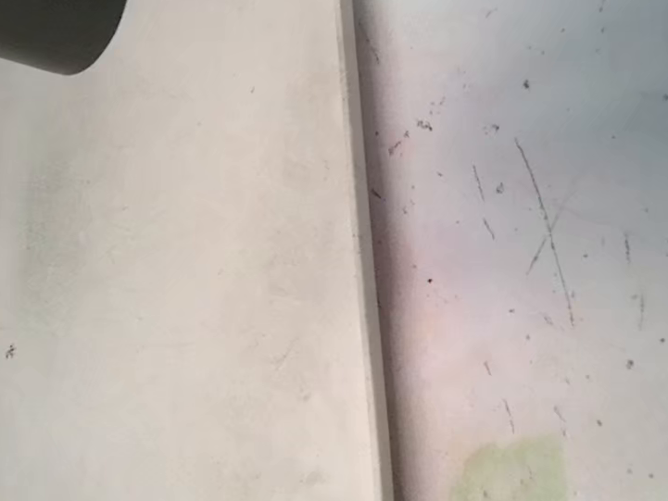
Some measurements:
[request] is pixel column 613, row 214 nearer to camera compared to pixel column 14, row 202
1) Yes
2) No
[reply] 1
[request] What's the camera depth reading for pixel column 145, row 166?
1) 0.04 m
2) 0.28 m
3) 0.08 m
4) 0.15 m
[reply] 2
[request] Along the optical axis, what's the offset from pixel column 636, row 276 to pixel column 449, row 80?
1) 0.04 m
2) 0.08 m
[reply] 1
[request] How far is pixel column 112, row 131 from where the picture was taken?
1) 0.29 m
2) 0.63 m
[reply] 1
[request] what depth is pixel column 63, row 223 at
1) 0.31 m
2) 1.11 m
3) 0.59 m
[reply] 1
